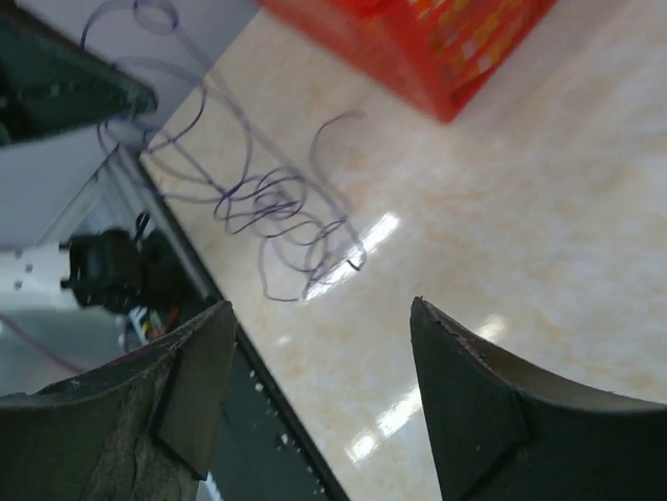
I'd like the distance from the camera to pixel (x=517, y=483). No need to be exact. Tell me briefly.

By my estimate, pixel (x=517, y=483) is 0.07 m from the camera.

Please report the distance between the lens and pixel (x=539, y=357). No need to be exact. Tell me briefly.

Measured from the camera, pixel (x=539, y=357) is 0.36 m away.

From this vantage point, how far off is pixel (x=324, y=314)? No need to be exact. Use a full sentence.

Relative to the camera, pixel (x=324, y=314) sits at a depth of 0.47 m.

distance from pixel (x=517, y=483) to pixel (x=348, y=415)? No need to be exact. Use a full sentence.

The real-world distance between pixel (x=517, y=483) and pixel (x=348, y=415) is approximately 0.38 m.

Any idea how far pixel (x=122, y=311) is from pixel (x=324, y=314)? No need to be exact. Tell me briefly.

The Euclidean distance from pixel (x=122, y=311) to pixel (x=324, y=314) measures 0.25 m.

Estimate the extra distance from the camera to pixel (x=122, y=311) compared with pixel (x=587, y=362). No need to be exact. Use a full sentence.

The front-to-back separation from pixel (x=587, y=362) back to pixel (x=122, y=311) is 0.15 m.

